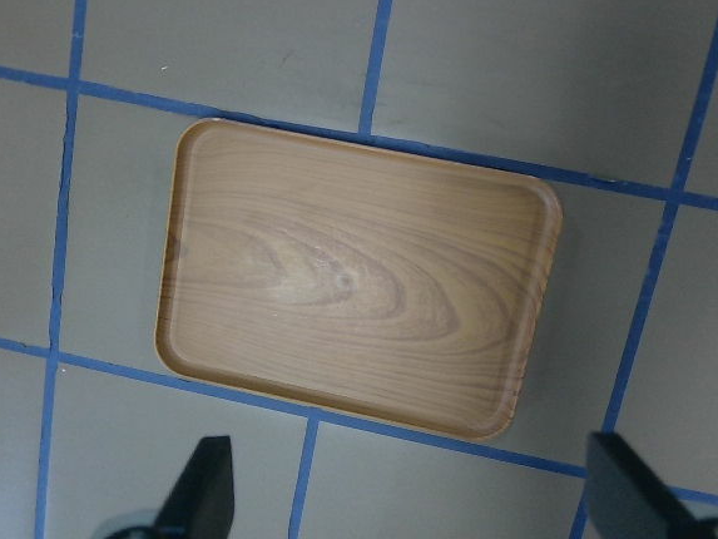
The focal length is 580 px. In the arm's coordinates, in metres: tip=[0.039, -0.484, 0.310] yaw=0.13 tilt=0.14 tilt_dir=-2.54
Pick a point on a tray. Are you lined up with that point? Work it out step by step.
Tray: pixel (361, 281)
Where the gripper would land: (424, 246)
Gap right in the picture ≈ -0.050 m
Gap up in the picture ≈ -0.030 m
Picture right, in the arm's axes = (cos(yaw), sin(yaw)) = (cos(0.13), sin(0.13)) = (0.992, 0.130)
Picture up, in the arm's axes = (-sin(yaw), cos(yaw)) = (-0.130, 0.992)
Move = gap right × picture right + gap up × picture up = -0.050 × (0.992, 0.130) + (-0.030) × (-0.130, 0.992) = (-0.046, -0.036) m
Target = tip + move = (0.039, -0.484) + (-0.046, -0.036) = (-0.007, -0.520) m
Length of the move = √((-0.046)² + (-0.036)²) = 0.058 m
Lined up (within 0.02 m)? 0.058 ≥ 0.02, so no
